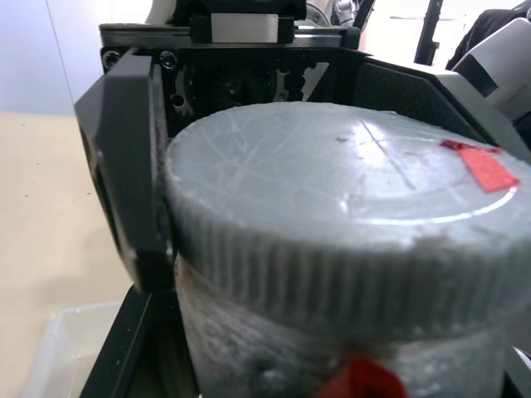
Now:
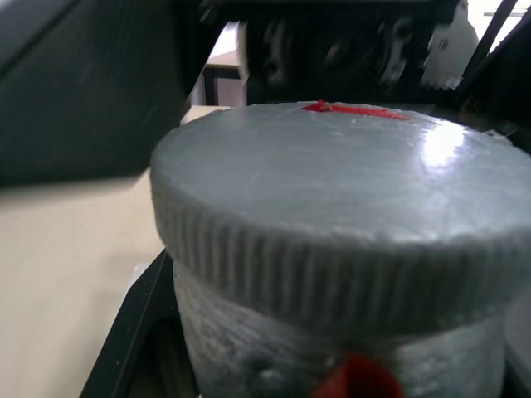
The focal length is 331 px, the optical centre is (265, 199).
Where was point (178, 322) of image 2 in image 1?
on the gripper
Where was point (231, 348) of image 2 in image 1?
moved
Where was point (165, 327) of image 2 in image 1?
on the gripper
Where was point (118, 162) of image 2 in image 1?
on the gripper
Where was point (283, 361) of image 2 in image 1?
moved
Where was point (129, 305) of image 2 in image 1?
on the gripper
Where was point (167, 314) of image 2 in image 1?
on the gripper
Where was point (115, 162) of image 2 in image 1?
on the gripper
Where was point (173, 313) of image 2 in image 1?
on the gripper
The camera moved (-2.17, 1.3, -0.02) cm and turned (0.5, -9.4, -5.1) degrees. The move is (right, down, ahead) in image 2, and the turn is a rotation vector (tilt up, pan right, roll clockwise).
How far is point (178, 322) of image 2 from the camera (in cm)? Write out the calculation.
In image 1: it moves with the camera, so can't triangulate
Depth ≈ 6.7 cm
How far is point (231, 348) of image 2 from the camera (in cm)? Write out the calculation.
In image 1: it moved, so can't triangulate
Depth ≈ 6.3 cm
